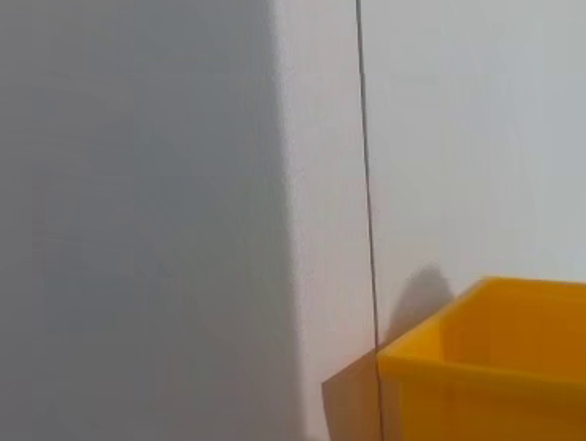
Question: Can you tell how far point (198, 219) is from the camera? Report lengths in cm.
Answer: 40.5 centimetres

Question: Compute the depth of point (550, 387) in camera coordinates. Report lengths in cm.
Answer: 41.6 centimetres

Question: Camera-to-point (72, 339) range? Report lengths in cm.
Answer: 35.3 centimetres

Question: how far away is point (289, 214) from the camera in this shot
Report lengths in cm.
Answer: 45.6 centimetres

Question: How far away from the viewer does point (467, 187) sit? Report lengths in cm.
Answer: 59.9 centimetres

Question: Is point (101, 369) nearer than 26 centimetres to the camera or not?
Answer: no

